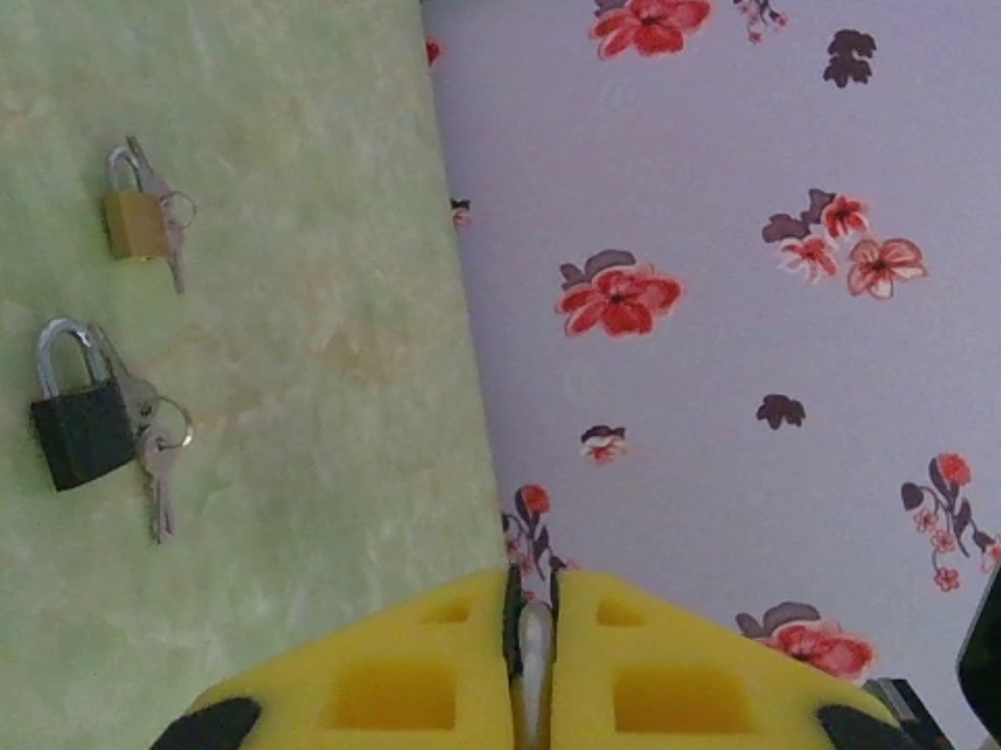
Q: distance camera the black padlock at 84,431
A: 24.8cm.
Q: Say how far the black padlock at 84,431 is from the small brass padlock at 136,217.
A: 8.7cm.
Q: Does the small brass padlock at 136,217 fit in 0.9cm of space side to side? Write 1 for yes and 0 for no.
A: 0
